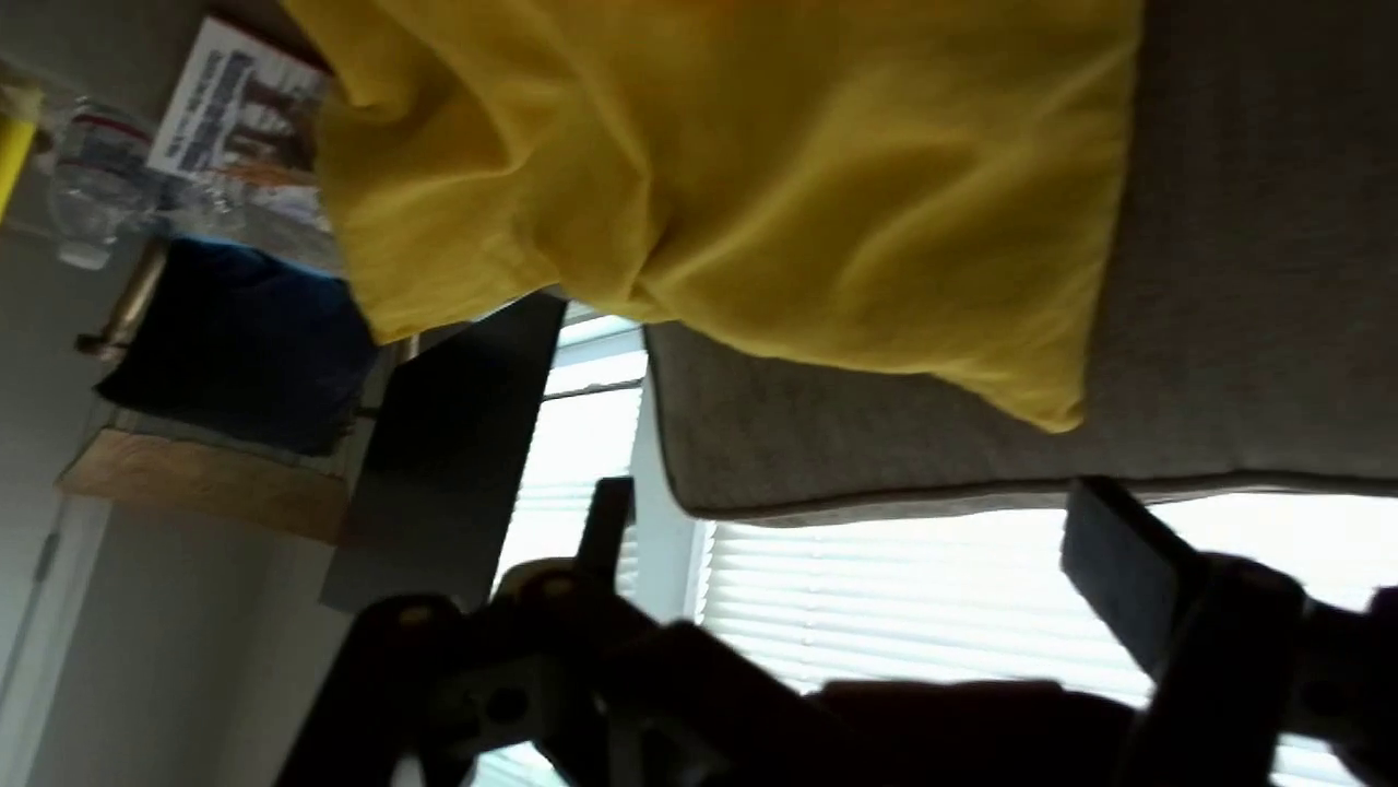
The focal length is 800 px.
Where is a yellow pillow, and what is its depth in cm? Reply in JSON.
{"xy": [765, 186], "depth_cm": 30.2}
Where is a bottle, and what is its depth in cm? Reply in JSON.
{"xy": [98, 180], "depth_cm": 57.9}
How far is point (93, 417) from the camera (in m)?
2.021
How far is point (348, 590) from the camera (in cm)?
106.9
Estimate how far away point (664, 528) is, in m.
1.171
